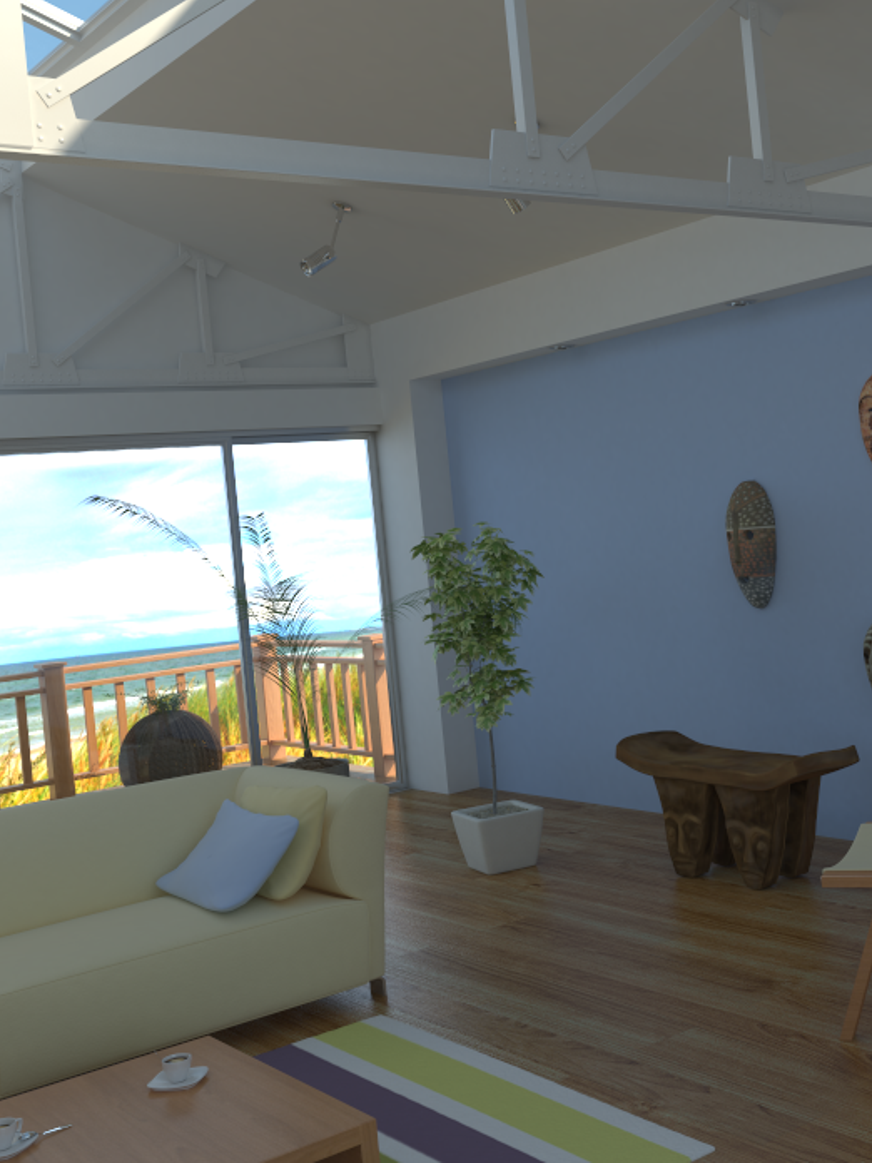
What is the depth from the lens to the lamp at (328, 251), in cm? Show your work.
Opposite edges: (347, 204), (308, 277)
True size across the line of sight ≈ 37.1 cm
Apparent size = √((347 − 308)² + (277 − 204)²) = 83 px
Focal length ≈ 1480 px
Distance from the camera = focal length × true size / apparent size = 1480 × 37.1 / 83 = 661.5 cm
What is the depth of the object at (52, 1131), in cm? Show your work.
Opposite edges: (38, 1136), (71, 1124)
True size across the line of sight ≈ 7.2 cm
Apparent size = √((71 − 38)² + (1136 − 1124)²) = 35 px
Distance from the camera = focal length × true size / apparent size = 1480 × 7.2 / 35 = 304.5 cm
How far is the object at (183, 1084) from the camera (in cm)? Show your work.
Opposite edges: (147, 1084), (206, 1075)
True size across the line of sight ≈ 13.4 cm
Apparent size = √((206 − 147)² + (1084 − 1075)²) = 60 px
Distance from the camera = focal length × true size / apparent size = 1480 × 13.4 / 60 = 330.5 cm
